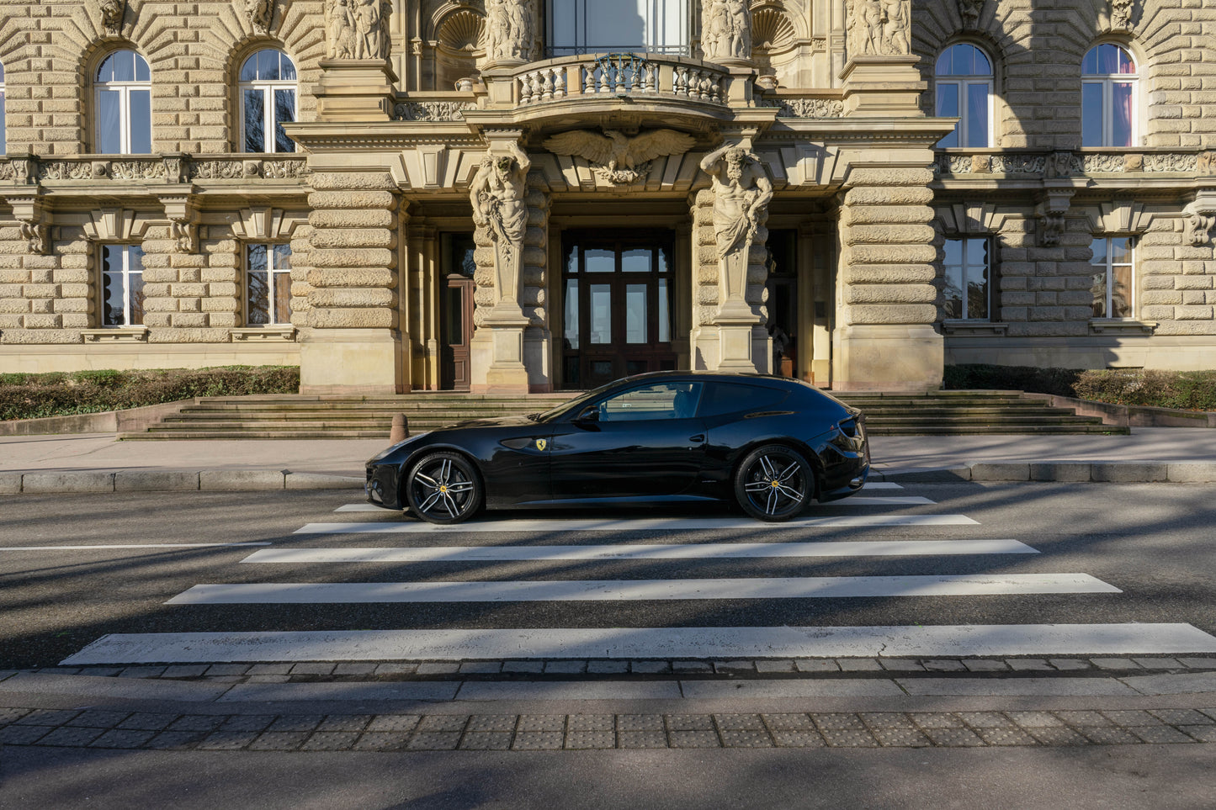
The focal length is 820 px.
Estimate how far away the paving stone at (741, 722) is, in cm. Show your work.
Endpoints: (716, 722), (761, 722)
Physical span ≈ 19.0 cm
Span in pixels = 761 - 716 = 45 px
Depth = focal length * physical span / span in pixels = 820 * 19.0 / 45 = 346.2 cm
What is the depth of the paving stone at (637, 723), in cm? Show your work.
Endpoints: (617, 722), (663, 722)
Physical span ≈ 19.6 cm
Span in pixels = 663 - 617 = 46 px
Depth = focal length * physical span / span in pixels = 820 * 19.6 / 46 = 349.4 cm
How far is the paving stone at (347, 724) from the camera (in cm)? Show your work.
Endpoints: (318, 729), (371, 716)
Physical span ≈ 23.2 cm
Span in pixels = sqrt((371 - 318)^2 + (729 - 716)^2) = 55 px
Depth = focal length * physical span / span in pixels = 820 * 23.2 / 55 = 345.9 cm
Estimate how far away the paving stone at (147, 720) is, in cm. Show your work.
Endpoints: (117, 726), (177, 716)
Physical span ≈ 26.1 cm
Span in pixels = sqrt((177 - 117)^2 + (726 - 716)^2) = 61 px
Depth = focal length * physical span / span in pixels = 820 * 26.1 / 61 = 350.9 cm
